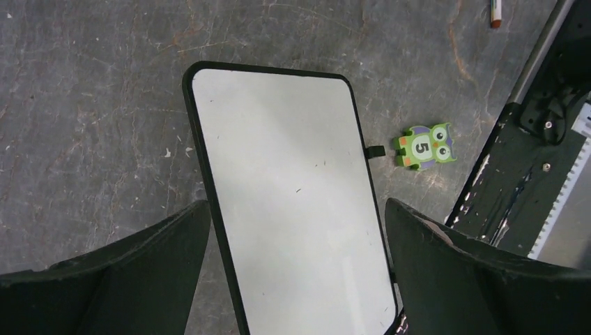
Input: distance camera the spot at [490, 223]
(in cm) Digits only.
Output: 39
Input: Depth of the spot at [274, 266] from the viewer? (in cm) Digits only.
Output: 23
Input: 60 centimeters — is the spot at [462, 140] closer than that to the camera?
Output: yes
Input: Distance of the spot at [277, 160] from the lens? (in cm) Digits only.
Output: 25
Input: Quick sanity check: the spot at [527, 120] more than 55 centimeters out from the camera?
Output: no
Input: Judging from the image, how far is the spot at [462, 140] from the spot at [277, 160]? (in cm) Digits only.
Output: 27
